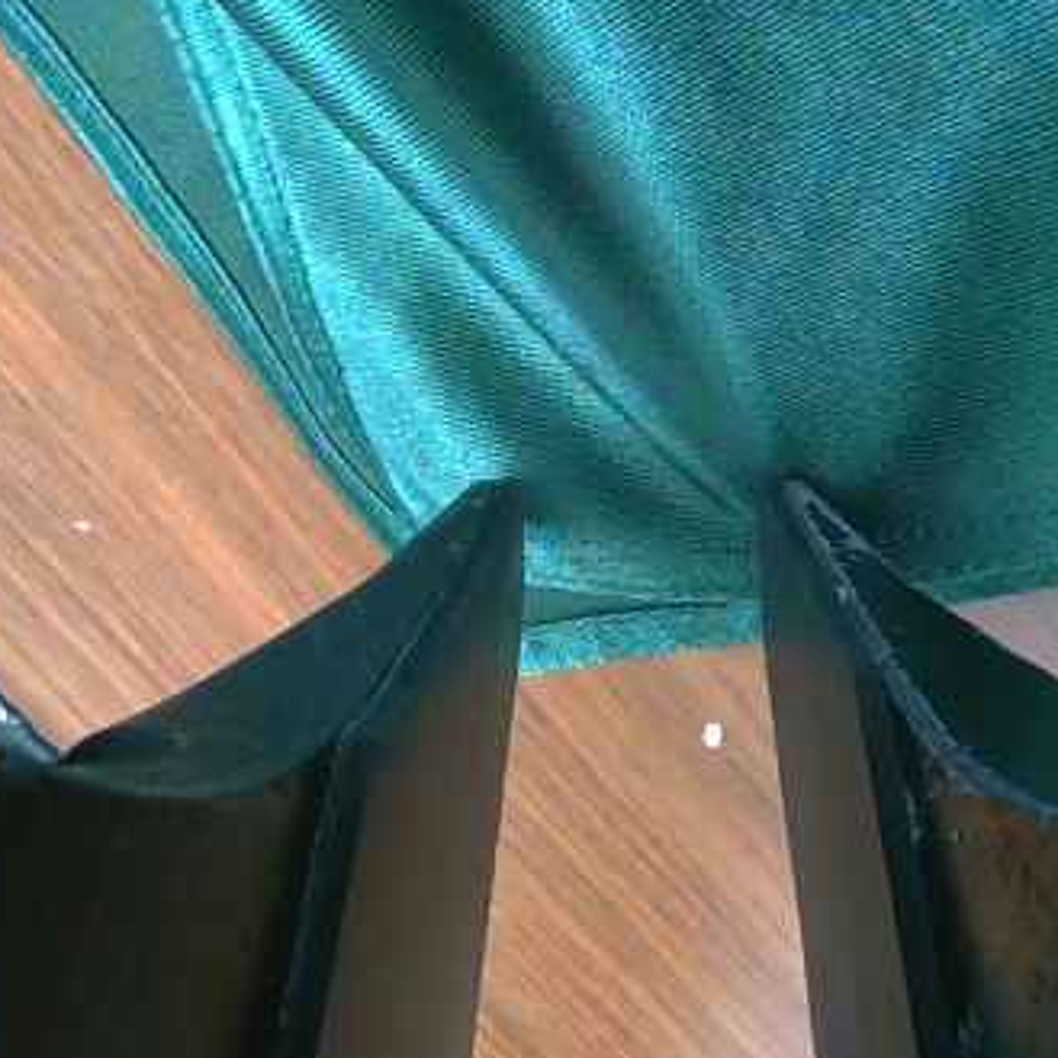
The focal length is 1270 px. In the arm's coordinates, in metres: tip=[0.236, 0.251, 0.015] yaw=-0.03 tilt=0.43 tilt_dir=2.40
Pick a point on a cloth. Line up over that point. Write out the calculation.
Cloth: at (998, 53)
Going straight down, the gripper lands at: (654, 475)
Offset right in the image ≈ 0.033 m
Offset up in the image ≈ 0.058 m
Image right, in the arm's axes = (cos(yaw), sin(yaw)) = (cos(-0.03), sin(-0.03)) = (1.000, -0.030)
Image up, in the arm's axes = (-sin(yaw), cos(yaw)) = (0.030, 1.000)
Move = offset right × image right + offset up × image up = 0.033 × (1.000, -0.030) + 0.058 × (0.030, 1.000) = (0.035, 0.057) m
Goal = tip + move = (0.236, 0.251) + (0.035, 0.057) = (0.271, 0.308) m
Length of the move = √(0.035² + 0.057²) = 0.067 m
Lined up before the move (within 0.02 m)? 0.067 ≥ 0.02, so no
